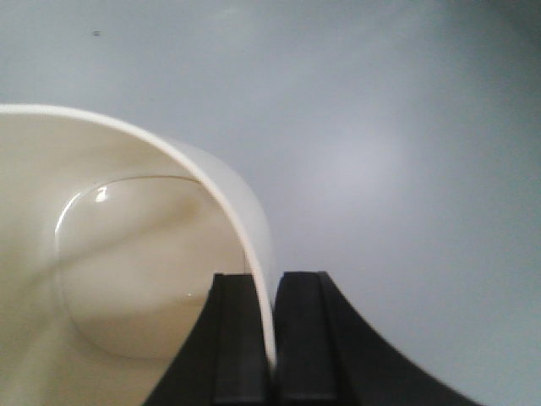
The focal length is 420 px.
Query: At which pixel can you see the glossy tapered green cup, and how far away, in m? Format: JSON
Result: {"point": null, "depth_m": null}
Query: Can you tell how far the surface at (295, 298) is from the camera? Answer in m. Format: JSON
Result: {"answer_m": 0.100}
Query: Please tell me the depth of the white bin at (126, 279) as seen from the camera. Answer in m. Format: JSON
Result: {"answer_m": 0.173}
